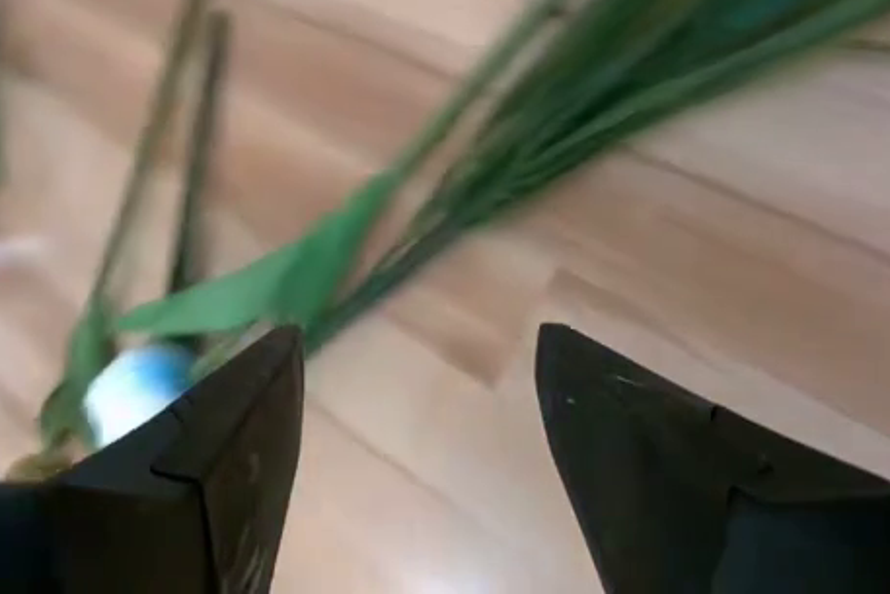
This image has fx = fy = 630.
Operator: Suppose I rotate this shot 90° counterclockwise to make it portrait. Will the white tulip seen at (129, 388) sit lower or higher in the frame than the long green stems seen at (587, 71)?
Robot: lower
Operator: Cutting the photo along a vertical line between the white tulip seen at (129, 388) and the long green stems seen at (587, 71), which half, left or right, would the long green stems seen at (587, 71) end up in?
Robot: right
Operator: Which would a tape measure from the camera show a bigger reading for, the white tulip seen at (129, 388) or the long green stems seen at (587, 71)?
Robot: the white tulip
Operator: With y growing downward, would a filter keeping objects whose y is smaller than the y of the long green stems seen at (587, 71) keep the white tulip seen at (129, 388)?
Robot: no
